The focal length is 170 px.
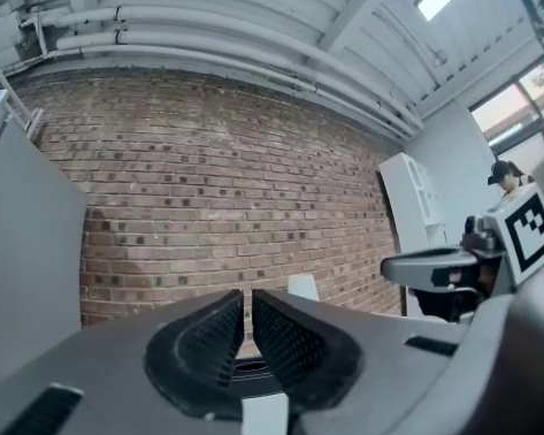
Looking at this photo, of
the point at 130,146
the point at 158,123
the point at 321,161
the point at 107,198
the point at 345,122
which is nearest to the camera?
the point at 107,198

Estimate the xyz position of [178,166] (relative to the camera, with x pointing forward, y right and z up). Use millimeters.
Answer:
(737, -450, 248)

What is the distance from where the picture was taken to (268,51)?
962 millimetres

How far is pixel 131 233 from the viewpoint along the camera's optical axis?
583 mm

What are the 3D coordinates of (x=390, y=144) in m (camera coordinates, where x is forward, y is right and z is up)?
(2.011, 1.607, 0.932)

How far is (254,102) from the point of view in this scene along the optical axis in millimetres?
1075

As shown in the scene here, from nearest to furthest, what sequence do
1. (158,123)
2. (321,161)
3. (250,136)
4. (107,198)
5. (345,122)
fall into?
(107,198) → (158,123) → (250,136) → (321,161) → (345,122)

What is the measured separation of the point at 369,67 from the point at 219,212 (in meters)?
2.123

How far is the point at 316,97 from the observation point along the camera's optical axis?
1.389 m

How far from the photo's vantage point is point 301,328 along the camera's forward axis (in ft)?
0.233

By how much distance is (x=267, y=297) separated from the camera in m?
0.102

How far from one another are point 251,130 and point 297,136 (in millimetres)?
358

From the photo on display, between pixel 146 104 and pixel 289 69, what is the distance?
100.8 centimetres

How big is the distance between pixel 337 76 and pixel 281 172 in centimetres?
107.5

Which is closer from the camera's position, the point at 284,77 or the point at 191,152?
the point at 191,152

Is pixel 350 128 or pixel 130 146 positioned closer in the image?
pixel 130 146

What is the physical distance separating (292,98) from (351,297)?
5.157ft

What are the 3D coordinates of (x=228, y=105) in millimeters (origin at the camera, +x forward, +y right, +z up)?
(963, -268, 732)

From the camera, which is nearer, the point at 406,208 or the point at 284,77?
the point at 284,77

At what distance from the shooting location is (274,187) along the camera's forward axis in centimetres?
96.4

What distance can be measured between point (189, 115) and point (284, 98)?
2.695ft

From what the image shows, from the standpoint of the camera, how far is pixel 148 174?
2.172ft

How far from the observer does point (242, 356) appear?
0.674 metres
